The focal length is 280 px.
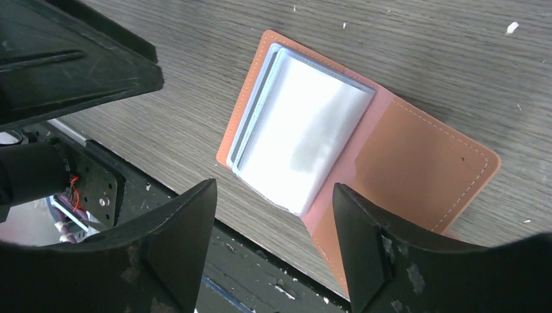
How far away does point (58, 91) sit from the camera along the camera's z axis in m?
0.129

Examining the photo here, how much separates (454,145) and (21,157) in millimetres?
374

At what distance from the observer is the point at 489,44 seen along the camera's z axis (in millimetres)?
137

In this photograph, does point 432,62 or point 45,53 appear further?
point 432,62

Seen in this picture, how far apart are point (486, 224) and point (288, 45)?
15.6 centimetres

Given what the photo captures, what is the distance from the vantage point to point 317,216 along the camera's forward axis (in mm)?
189

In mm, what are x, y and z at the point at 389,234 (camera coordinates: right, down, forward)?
(32, 22, 80)

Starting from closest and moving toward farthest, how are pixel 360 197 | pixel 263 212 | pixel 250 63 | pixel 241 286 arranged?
pixel 360 197, pixel 250 63, pixel 263 212, pixel 241 286

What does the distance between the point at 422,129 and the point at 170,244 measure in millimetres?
121

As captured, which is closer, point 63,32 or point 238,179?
point 63,32

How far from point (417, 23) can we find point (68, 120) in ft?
1.190

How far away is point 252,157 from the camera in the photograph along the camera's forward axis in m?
0.198

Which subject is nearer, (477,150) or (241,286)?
(477,150)

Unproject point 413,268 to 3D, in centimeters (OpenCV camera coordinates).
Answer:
(3.1, 2.5, 6.3)

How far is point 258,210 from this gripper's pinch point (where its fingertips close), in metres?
0.079

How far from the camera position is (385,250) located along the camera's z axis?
79 millimetres

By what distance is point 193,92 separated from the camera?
229mm

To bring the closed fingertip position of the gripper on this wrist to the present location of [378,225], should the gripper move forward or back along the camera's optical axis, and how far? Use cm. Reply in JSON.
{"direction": "back", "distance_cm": 6.2}

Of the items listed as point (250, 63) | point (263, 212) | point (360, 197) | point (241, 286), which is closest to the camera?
point (360, 197)

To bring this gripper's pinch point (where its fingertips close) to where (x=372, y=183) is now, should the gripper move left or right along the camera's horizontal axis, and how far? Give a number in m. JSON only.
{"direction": "right", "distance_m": 0.055}

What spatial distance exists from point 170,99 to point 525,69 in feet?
0.779

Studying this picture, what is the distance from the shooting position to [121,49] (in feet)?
0.440

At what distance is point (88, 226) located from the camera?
1.130 feet

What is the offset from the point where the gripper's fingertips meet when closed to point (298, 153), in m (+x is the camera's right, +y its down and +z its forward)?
(0.017, -0.020, 0.037)

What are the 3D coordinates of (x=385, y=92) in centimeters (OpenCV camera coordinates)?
(6.0, -3.6, 15.6)

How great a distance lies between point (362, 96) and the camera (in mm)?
160
